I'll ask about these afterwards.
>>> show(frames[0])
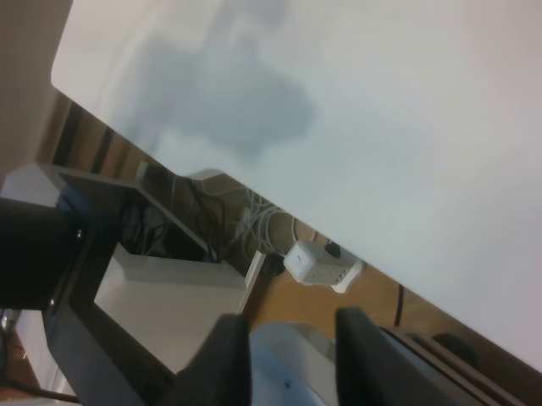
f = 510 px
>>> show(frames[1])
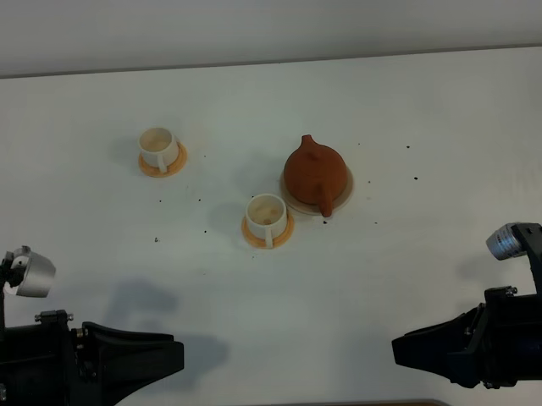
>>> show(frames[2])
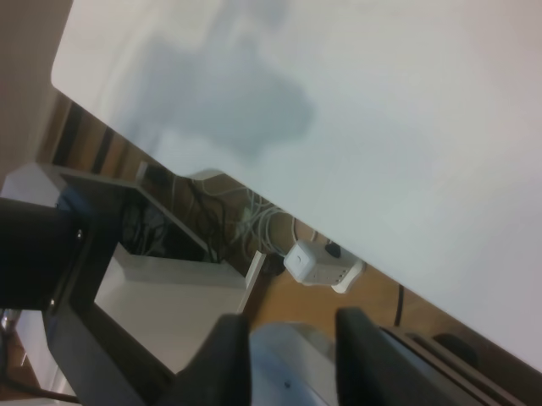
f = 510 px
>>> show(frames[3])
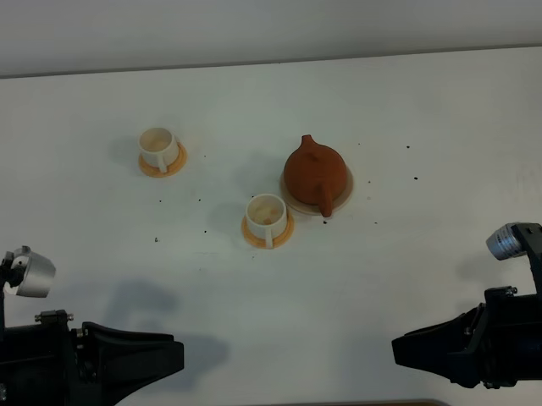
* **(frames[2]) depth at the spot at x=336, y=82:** 33.8 cm
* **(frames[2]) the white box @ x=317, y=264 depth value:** 83.3 cm
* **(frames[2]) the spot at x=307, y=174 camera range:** 33.7 cm
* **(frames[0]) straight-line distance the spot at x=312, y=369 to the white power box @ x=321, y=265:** 46.6 cm
